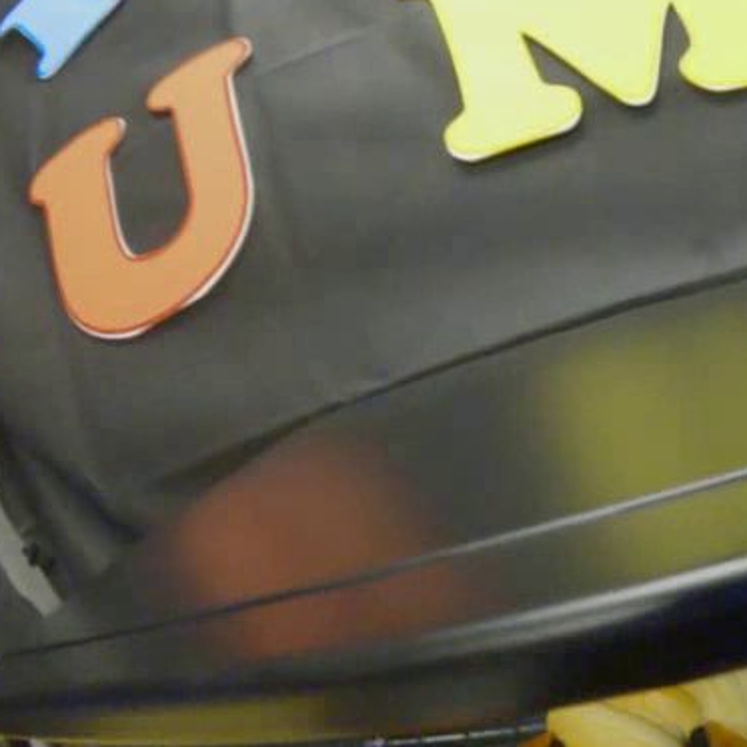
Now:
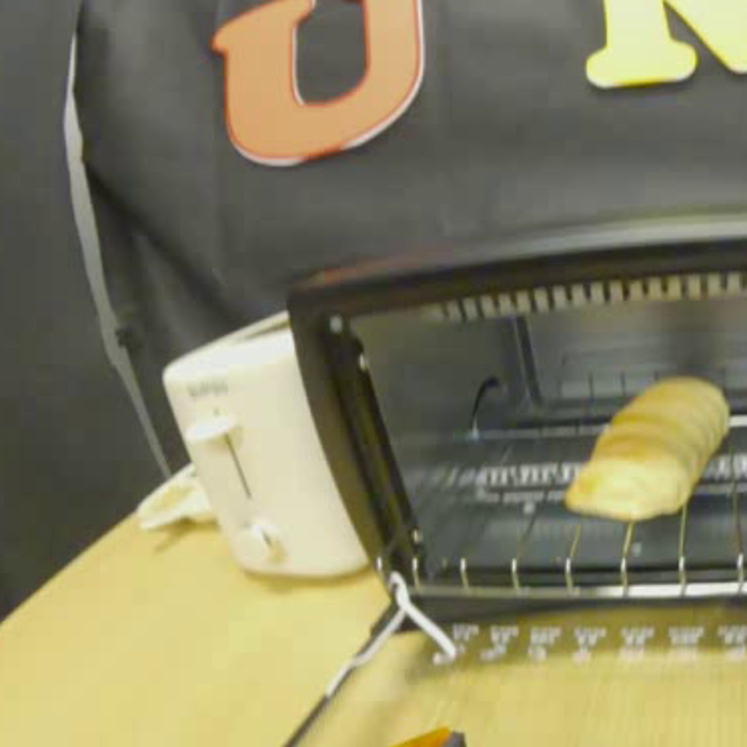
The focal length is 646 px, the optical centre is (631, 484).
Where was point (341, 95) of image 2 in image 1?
[170, 236]
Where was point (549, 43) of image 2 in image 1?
[395, 118]
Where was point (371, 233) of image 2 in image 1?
[242, 404]
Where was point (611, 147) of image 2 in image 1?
[499, 237]
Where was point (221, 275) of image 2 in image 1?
[99, 483]
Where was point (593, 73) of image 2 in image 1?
[456, 145]
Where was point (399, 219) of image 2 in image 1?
[268, 381]
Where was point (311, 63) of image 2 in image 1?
[132, 202]
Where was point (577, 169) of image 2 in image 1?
[463, 276]
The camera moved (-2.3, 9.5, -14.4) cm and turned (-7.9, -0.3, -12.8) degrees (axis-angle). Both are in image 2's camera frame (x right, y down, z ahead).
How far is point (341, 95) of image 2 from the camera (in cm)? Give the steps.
Match in image 1: (170, 236)
Lens distortion: too large to triangulate
Estimated depth: about 54.3 cm
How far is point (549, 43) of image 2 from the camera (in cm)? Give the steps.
Match in image 1: (395, 118)
Lens distortion: too large to triangulate
Estimated depth: about 51.8 cm
